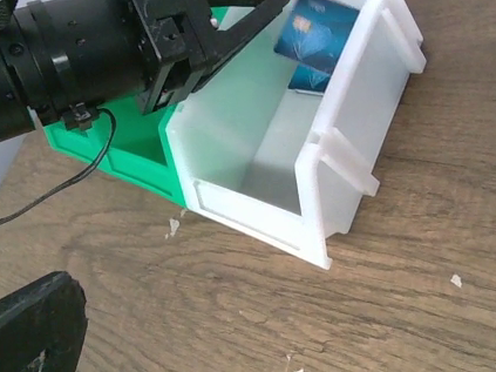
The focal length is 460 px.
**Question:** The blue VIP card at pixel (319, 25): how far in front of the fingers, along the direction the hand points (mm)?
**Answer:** Along the gripper's pointing direction, the blue VIP card at pixel (319, 25) lies ahead of the fingertips by 239 millimetres.

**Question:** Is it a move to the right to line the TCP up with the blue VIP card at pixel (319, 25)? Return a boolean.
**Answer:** True

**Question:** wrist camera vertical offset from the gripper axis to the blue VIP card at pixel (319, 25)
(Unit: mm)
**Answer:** According to the wrist camera, the blue VIP card at pixel (319, 25) sits relative to the claw's center line at 9 millimetres up.

